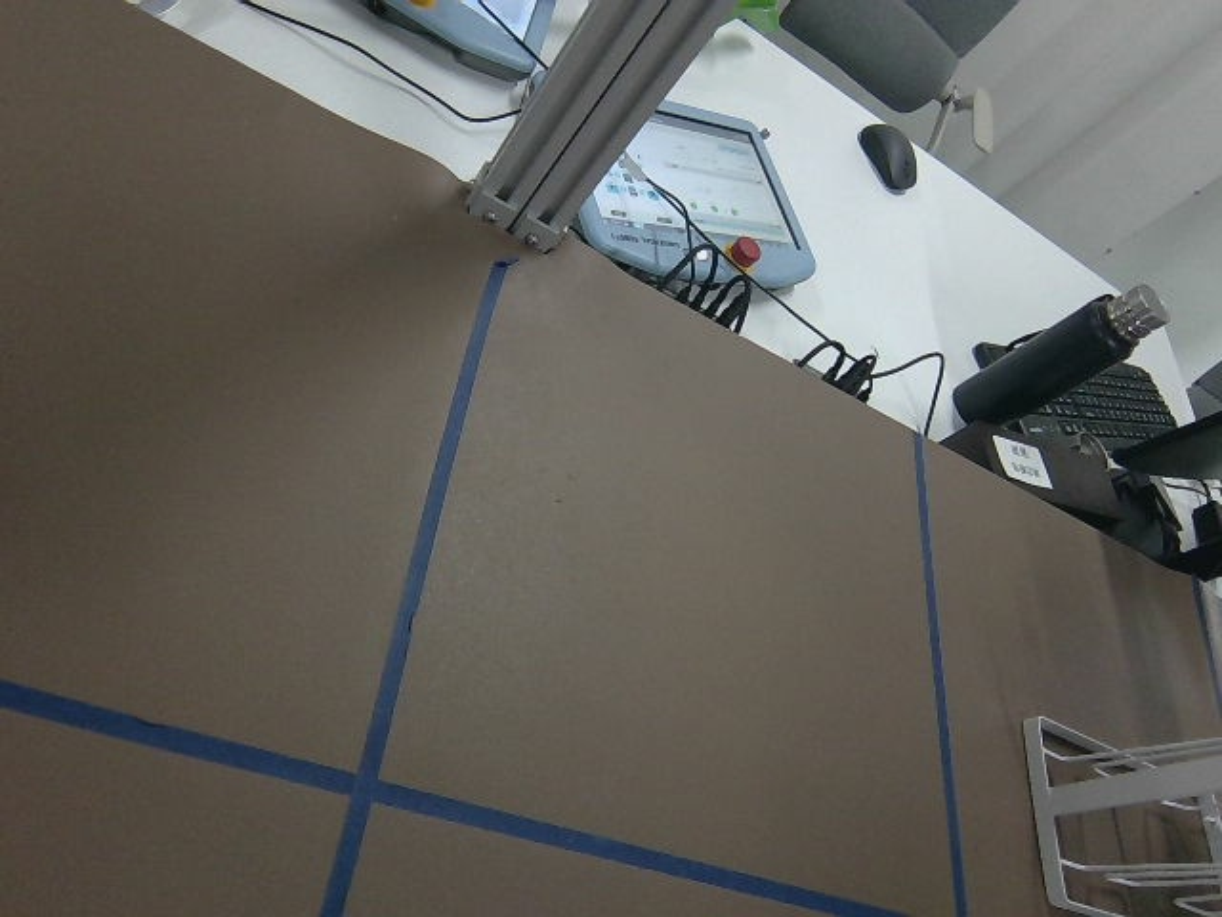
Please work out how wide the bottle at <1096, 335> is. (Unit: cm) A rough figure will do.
7
